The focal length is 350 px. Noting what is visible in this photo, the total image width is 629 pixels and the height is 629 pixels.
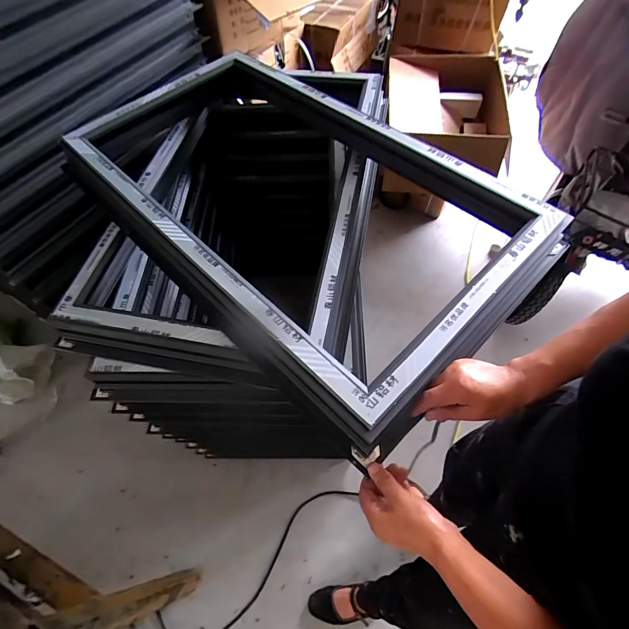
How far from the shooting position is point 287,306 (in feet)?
6.091

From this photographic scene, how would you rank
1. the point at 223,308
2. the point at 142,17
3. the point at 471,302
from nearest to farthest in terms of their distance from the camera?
the point at 471,302 → the point at 223,308 → the point at 142,17

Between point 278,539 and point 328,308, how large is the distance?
99.6cm

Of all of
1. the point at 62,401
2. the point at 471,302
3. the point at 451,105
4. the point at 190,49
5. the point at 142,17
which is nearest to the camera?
the point at 471,302

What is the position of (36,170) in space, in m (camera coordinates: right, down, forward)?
(-0.659, -0.339, 0.832)

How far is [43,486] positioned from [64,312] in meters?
1.106

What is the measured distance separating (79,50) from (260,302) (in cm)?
111.5

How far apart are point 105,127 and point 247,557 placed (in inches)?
51.36

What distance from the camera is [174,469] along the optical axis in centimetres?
131.3

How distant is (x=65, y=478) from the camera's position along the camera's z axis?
1262 mm

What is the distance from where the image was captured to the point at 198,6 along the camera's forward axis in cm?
108.6

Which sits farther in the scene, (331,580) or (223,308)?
(331,580)

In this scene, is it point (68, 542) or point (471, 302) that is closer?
point (471, 302)

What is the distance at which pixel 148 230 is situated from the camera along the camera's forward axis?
0.620m

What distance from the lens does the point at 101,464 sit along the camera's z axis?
4.118 ft

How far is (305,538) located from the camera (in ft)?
3.804

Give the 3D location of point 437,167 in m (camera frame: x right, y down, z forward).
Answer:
(0.233, -0.276, 0.684)

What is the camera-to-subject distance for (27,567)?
0.659 meters

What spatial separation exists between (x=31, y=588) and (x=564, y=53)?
6.743 feet

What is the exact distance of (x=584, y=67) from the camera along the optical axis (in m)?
1.218

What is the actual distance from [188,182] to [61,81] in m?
0.498

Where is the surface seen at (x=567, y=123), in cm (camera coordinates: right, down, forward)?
(95.0, -71.5, 137.6)

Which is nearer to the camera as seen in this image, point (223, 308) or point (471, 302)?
point (471, 302)
